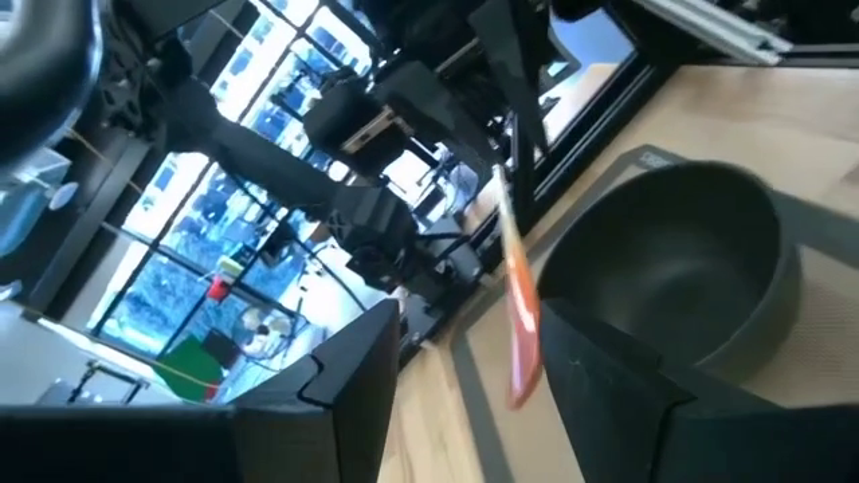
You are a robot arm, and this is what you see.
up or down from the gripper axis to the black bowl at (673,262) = Down
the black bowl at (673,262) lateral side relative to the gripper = Right
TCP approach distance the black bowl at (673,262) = 177 mm
